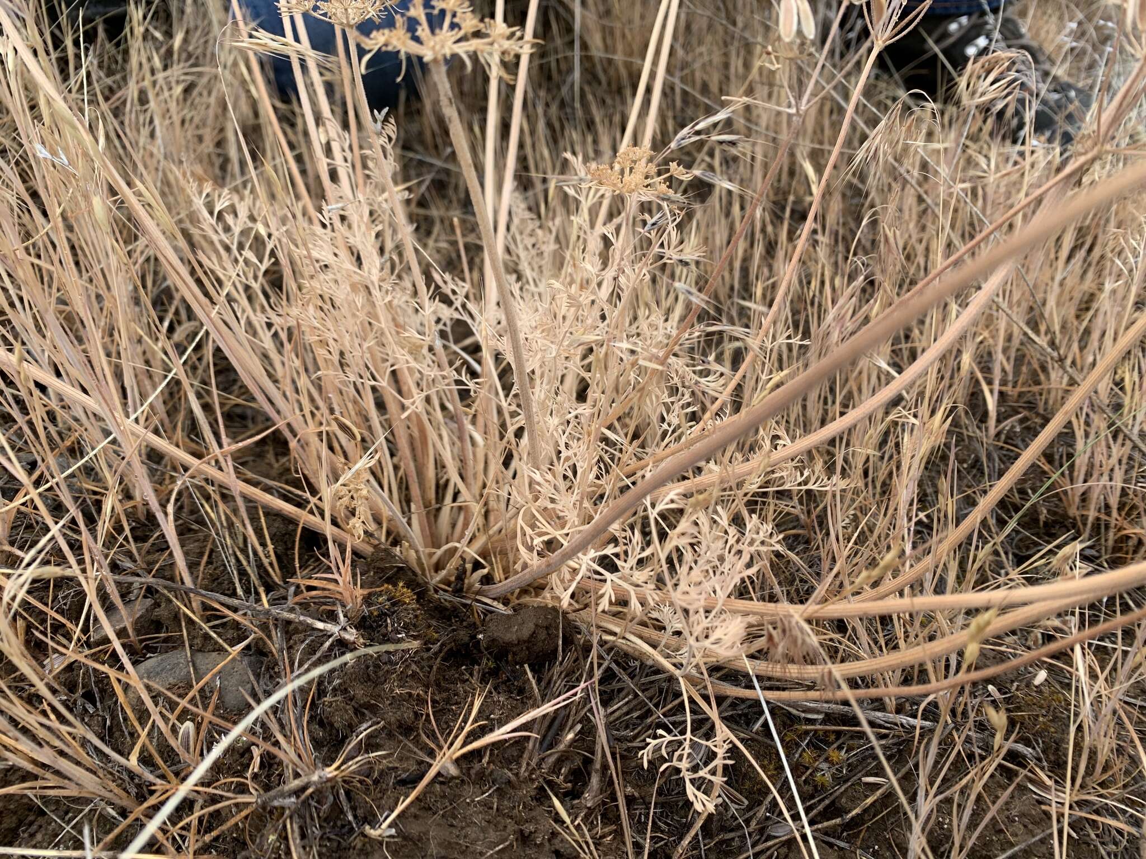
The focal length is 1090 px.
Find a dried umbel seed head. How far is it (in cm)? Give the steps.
Position in the image: (635, 174)
Opposite edges: (588, 173), (691, 177)
Apparent size = √((691 - 588)² + (177 - 173)²) = 103 px
True size ≈ 5.3 cm
Distance = focal length · true size / apparent size = 1090 · 5.3 / 103 = 56.1 cm
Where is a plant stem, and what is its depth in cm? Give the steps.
Position in the image: (492, 258)
Opposite edges: (440, 62), (540, 464)
Apparent size = √((540 - 440)² + (464 - 62)²) = 414 px
True size ≈ 19.4 cm
Distance = focal length · true size / apparent size = 1090 · 19.4 / 414 = 51.1 cm
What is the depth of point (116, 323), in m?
0.735
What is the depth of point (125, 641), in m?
0.673
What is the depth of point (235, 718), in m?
0.641
